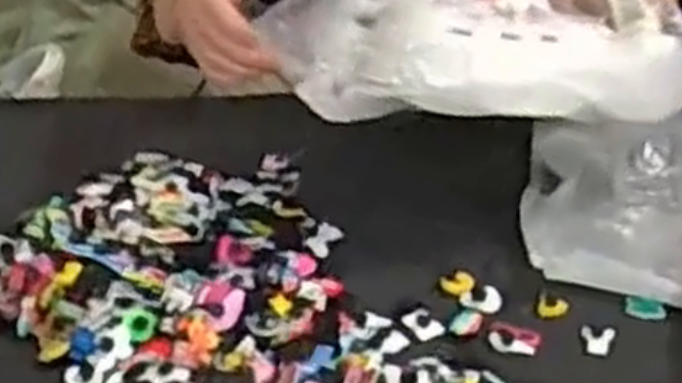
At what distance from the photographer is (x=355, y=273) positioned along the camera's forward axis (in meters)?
0.873

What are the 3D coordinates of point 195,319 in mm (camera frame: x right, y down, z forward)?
(-103, 91, 817)

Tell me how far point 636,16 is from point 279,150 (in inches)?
13.10

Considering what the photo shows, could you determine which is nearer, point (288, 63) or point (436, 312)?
point (436, 312)

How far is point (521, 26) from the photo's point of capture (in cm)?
84.8

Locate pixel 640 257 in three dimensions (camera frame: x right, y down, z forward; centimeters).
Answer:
(21.7, 4.8, 84.4)

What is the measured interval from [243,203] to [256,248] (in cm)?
7.4

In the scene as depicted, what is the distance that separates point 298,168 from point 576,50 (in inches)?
10.80

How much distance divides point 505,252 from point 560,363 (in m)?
0.131

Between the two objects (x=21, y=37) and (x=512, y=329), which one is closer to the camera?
(x=512, y=329)

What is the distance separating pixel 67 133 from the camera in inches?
42.04

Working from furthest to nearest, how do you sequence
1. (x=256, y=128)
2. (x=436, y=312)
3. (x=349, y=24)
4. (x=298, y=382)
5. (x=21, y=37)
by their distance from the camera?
(x=21, y=37)
(x=256, y=128)
(x=349, y=24)
(x=436, y=312)
(x=298, y=382)

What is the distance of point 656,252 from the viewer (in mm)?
853

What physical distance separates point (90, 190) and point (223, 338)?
235 mm

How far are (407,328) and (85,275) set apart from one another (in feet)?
0.814

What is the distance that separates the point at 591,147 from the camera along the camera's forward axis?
101.9 cm

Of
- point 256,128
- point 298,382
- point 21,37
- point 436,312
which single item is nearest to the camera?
point 298,382

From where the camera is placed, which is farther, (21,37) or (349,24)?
(21,37)

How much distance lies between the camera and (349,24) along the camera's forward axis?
2.976 ft

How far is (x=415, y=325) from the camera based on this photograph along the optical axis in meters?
0.809

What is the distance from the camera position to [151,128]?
3.548 ft

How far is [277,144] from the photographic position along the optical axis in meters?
1.050

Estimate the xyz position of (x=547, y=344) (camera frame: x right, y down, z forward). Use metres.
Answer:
(0.139, 0.103, 0.782)
